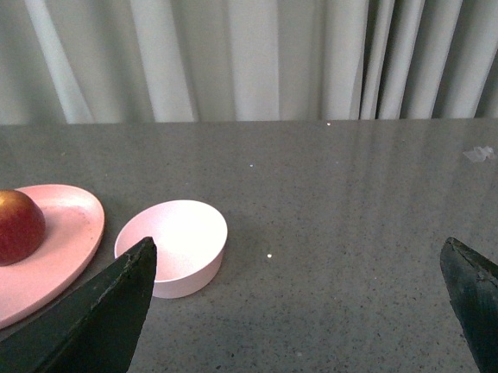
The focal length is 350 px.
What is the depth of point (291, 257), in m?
0.403
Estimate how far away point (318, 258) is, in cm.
40.3
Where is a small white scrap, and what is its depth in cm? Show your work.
Pixel: (480, 154)
Endpoints: (463, 154), (494, 154)
Apparent size = 494 - 463 = 31 px
Physical size ≈ 5.6 cm
Depth = focal length * physical size / apparent size = 350 * 5.6 / 31 = 63.2 cm
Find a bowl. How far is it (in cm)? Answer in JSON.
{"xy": [188, 230], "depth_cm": 43.2}
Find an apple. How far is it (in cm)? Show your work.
Pixel: (20, 221)
Endpoints: (19, 192), (19, 260)
Apparent size = 260 - 192 = 68 px
Physical size ≈ 8.0 cm
Depth = focal length * physical size / apparent size = 350 * 8.0 / 68 = 41.2 cm
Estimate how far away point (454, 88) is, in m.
0.687
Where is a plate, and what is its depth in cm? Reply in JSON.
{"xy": [29, 282], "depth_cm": 37.1}
